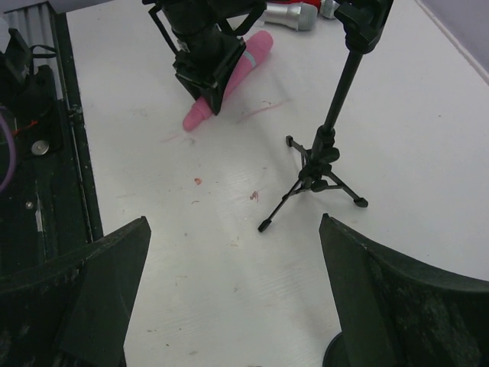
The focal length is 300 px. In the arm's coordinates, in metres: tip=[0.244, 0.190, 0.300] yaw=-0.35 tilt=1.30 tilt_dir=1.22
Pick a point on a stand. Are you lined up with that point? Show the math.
Stand: at (364, 19)
Going straight down, the gripper lands at: (244, 286)
Offset right in the picture ≈ 0.076 m
Offset up in the picture ≈ 0.116 m
Picture right, in the arm's axes = (cos(yaw), sin(yaw)) = (cos(-0.35), sin(-0.35)) = (0.939, -0.343)
Picture up, in the arm's axes = (-sin(yaw), cos(yaw)) = (0.343, 0.939)
Move = offset right × picture right + offset up × picture up = 0.076 × (0.939, -0.343) + 0.116 × (0.343, 0.939) = (0.111, 0.083) m
Goal = tip + move = (0.244, 0.190) + (0.111, 0.083) = (0.355, 0.273) m
Distance to move = √(0.111² + 0.083²) = 0.139 m
Lined up (within 0.02 m)? 0.139 ≥ 0.02, so no
